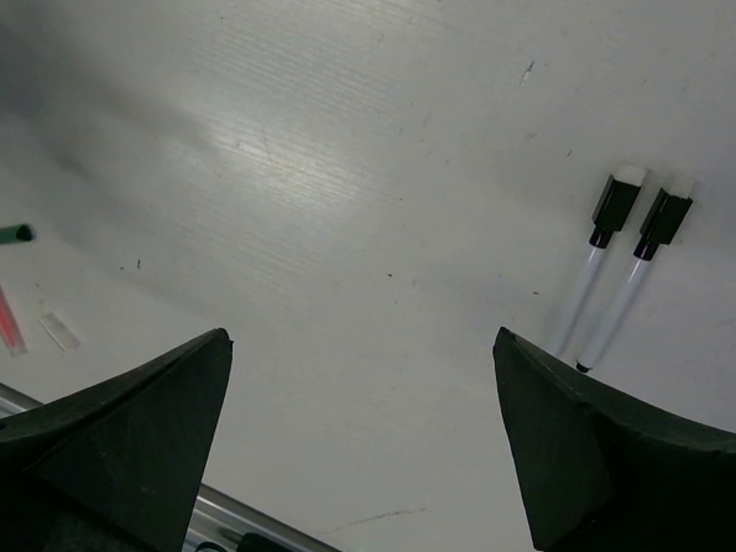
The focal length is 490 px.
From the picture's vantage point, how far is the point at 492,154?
0.242 meters

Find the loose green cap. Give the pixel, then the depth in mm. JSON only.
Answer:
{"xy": [12, 235], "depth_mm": 348}

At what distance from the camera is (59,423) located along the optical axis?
79mm

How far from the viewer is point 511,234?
25.4 cm

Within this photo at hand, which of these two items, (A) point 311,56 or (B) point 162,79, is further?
(B) point 162,79

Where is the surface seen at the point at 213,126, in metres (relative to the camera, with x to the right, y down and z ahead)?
(-0.089, -0.085, 0.280)

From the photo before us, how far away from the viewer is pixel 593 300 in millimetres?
254

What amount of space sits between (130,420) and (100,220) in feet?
0.923

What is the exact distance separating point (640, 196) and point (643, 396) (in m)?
0.115

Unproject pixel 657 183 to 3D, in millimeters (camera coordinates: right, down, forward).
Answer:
(136, -43, 225)

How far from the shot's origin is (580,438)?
0.085m

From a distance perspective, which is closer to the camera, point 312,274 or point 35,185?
point 312,274

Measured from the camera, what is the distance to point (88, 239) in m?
0.339

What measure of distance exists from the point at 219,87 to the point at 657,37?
21.6 cm

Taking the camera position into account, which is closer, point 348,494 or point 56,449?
point 56,449

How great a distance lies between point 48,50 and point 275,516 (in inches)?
14.41

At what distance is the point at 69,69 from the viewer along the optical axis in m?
0.293

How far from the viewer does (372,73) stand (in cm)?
24.4
